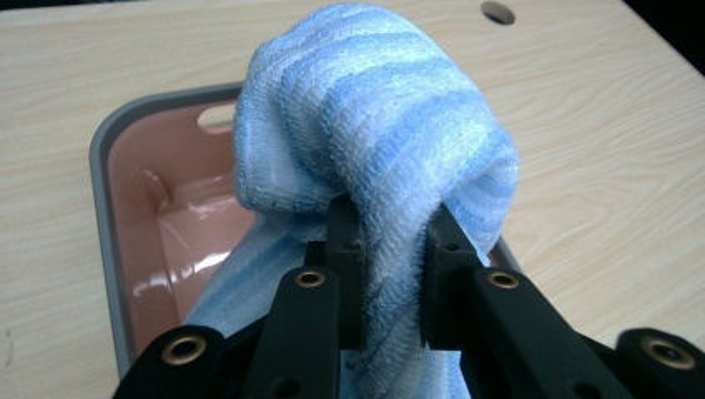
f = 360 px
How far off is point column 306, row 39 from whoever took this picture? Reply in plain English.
The depth of point column 306, row 39 is 11.0 centimeters.
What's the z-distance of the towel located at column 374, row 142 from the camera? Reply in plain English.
The towel located at column 374, row 142 lies at roughly 8.6 centimeters from the camera.
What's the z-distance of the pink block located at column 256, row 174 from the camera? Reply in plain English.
I can't find the pink block in this picture.
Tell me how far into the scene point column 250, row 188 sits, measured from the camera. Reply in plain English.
The estimated depth of point column 250, row 188 from the camera is 11.1 centimeters.
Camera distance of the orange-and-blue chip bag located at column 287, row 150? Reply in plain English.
I can't spot any orange-and-blue chip bag.
